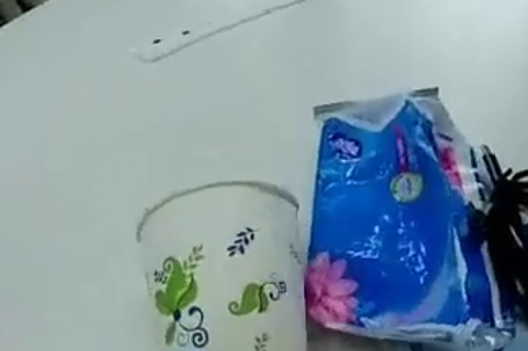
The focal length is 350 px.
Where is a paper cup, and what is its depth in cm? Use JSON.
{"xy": [218, 244], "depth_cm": 11.4}
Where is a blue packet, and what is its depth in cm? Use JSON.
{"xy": [399, 268], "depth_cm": 14.0}
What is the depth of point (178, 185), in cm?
22.0
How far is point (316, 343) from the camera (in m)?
0.155
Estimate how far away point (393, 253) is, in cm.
14.6
